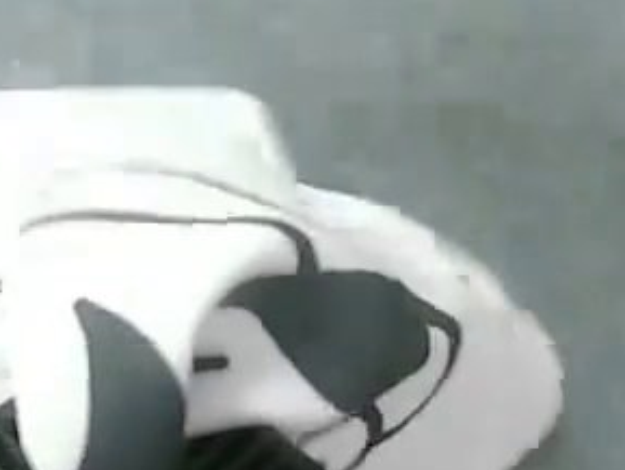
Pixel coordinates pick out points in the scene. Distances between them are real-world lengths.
How far is it from the point at 600,174 over to the point at 403,48? Roughly is fine. Answer: 6cm
Find the distance between the point at 228,436 and the camera. Roughly is fine. Answer: 12cm
What's the depth of the point at 195,7 in this frame? Roughly is fine. Answer: 26cm
what's the real distance the point at 513,137 to the point at 411,92
Roughly is fine. Answer: 3cm
In this image, is the point at 431,37 over 50cm away from the camera? (yes/no) Answer: no
Is the point at 403,48 nearer than 40cm to the camera or not? (yes/no) Answer: yes
How far into the scene is the point at 513,137, counting from the camera? Roughly is fine. Answer: 25cm
